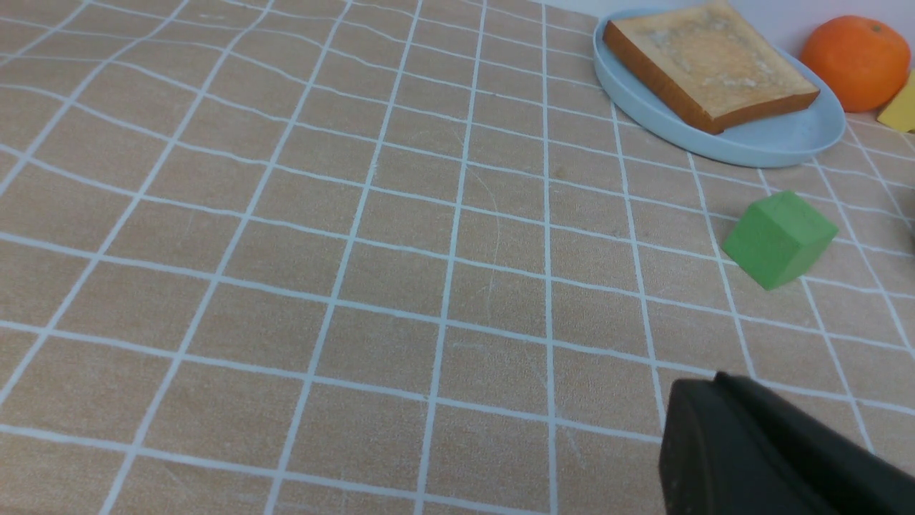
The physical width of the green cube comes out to 1.8 in.
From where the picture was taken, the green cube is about 12.8 in away.
